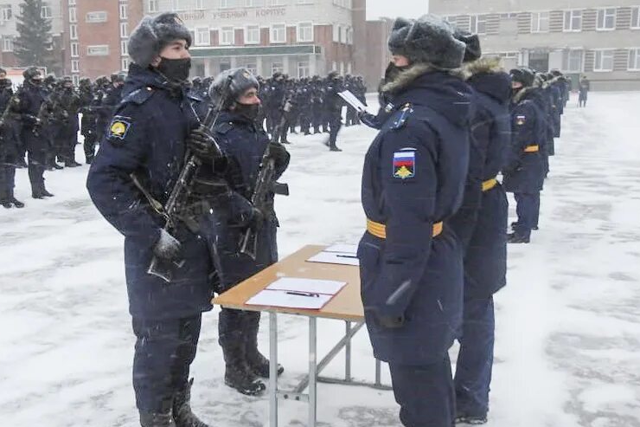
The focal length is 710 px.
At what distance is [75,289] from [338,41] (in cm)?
4796

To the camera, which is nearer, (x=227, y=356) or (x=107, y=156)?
(x=107, y=156)

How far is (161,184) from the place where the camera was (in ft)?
10.6

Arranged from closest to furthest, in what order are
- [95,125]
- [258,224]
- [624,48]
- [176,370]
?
[176,370] → [258,224] → [95,125] → [624,48]

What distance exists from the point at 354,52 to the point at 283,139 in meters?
40.8

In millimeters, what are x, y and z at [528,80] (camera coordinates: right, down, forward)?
(2190, -1401, 7762)

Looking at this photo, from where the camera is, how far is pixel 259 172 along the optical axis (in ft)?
14.1

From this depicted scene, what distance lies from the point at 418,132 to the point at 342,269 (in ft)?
4.70

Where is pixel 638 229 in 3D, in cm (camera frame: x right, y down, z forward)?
(390, 19, 912)

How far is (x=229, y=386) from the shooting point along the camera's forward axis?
4459 millimetres

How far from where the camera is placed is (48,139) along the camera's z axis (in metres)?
11.7

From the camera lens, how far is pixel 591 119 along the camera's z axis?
27.7 m

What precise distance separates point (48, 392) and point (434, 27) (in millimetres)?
3167

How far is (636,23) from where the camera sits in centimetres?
5038

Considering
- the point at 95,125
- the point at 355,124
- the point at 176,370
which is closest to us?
the point at 176,370

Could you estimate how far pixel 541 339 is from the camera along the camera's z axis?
5335 mm

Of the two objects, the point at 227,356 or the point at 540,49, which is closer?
the point at 227,356

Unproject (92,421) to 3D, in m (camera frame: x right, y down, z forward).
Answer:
(-1.29, 1.18, 3.91)

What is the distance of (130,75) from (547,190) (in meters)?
9.73

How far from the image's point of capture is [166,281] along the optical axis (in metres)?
3.26

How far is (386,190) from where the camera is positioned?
265 centimetres

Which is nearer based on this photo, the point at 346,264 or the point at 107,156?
the point at 107,156

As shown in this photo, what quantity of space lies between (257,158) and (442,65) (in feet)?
5.69
